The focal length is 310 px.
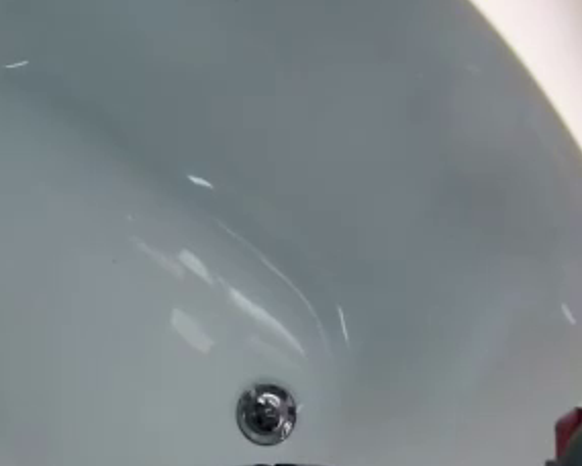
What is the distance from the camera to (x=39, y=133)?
1.082 feet

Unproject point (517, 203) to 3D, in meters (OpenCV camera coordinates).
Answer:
(0.213, -0.039, 0.267)

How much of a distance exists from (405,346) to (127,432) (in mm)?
304

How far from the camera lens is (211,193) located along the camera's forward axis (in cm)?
36.4

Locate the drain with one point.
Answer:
[266,407]

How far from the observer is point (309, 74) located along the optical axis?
0.30 m

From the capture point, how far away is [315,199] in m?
0.34

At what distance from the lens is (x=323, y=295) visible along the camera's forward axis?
1.172 feet

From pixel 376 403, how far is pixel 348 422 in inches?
1.56

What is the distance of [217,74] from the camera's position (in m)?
0.33

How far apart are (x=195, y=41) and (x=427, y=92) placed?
238mm

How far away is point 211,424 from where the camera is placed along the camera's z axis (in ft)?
0.85

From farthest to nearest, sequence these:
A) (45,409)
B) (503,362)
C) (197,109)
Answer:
1. (197,109)
2. (503,362)
3. (45,409)

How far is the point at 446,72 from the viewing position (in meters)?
0.26

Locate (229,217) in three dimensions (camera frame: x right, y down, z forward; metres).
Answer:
(-0.071, -0.019, 0.365)

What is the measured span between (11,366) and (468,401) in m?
0.46

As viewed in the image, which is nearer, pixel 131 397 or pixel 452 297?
pixel 131 397

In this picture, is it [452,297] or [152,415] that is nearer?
[152,415]
